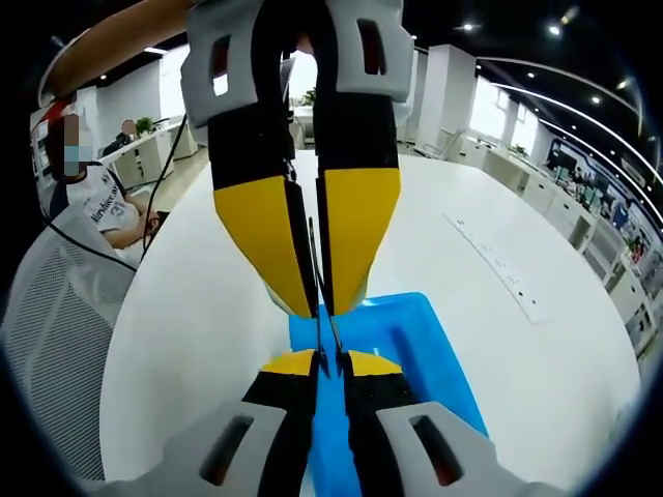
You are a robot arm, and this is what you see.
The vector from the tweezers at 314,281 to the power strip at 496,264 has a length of 376 mm.
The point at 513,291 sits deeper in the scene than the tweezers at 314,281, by 188 mm.
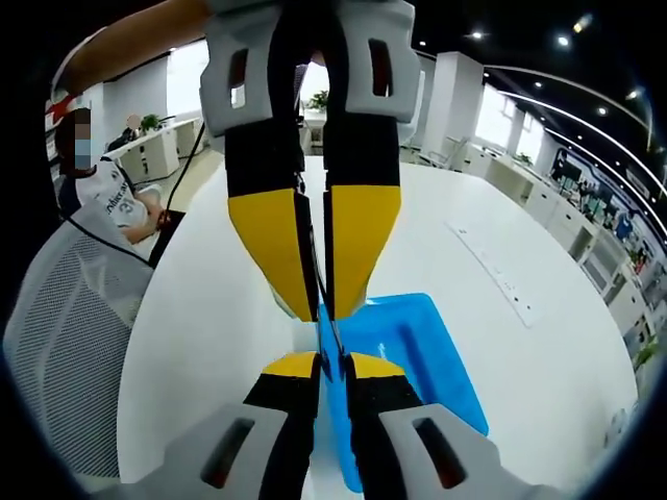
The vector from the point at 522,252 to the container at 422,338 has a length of 442 mm.
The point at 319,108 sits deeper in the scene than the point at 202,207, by 2211 mm.
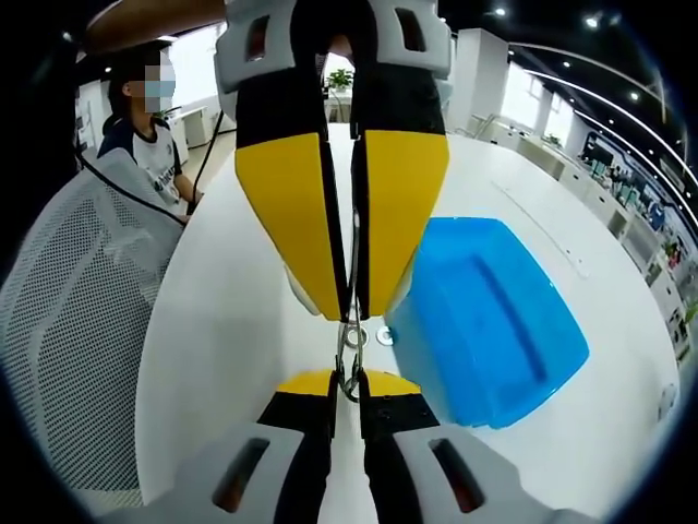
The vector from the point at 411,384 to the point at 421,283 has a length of 92 mm.
